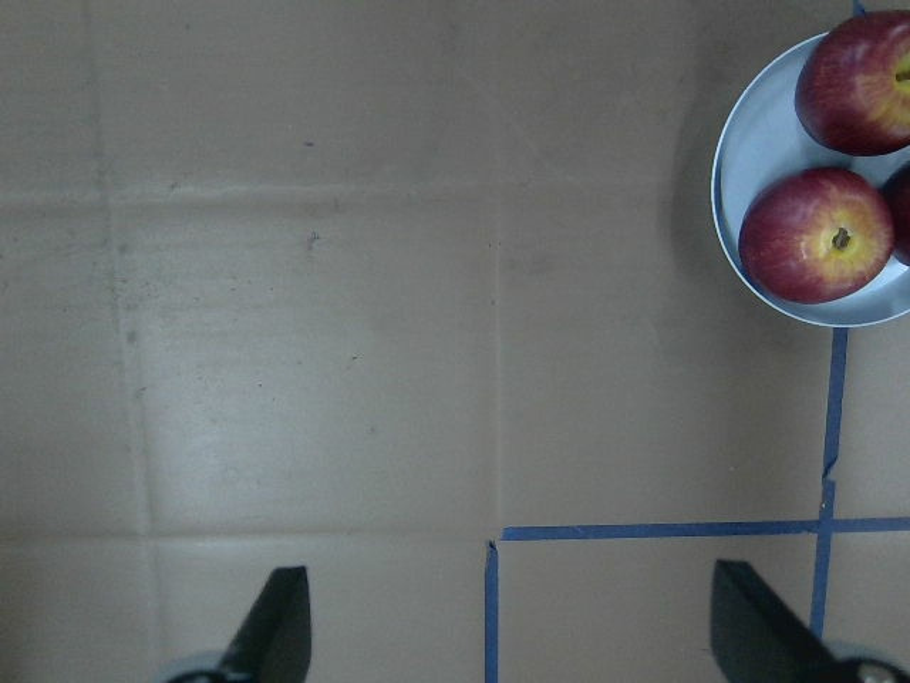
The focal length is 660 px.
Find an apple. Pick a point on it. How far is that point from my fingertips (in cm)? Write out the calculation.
Where the fingertips would meet: at (507, 581), depth ≈ 16.0 cm
Apple: at (816, 235), depth ≈ 36.5 cm
Forward = object depth - fingertip depth = 36.5 - 16.0 = 20.5 cm
Right of the fingertips ≈ 18.7 cm
Down from the fingertips ≈ -11.8 cm
Straight-line distance = sqrt(forward^2 + right^2 + down^2) = sqrt(20.5^2 + 18.7^2 + (-11.8)^2) = 30.2 cm
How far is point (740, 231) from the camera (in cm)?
41.4
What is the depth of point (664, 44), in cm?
41.3
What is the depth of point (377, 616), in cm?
47.6
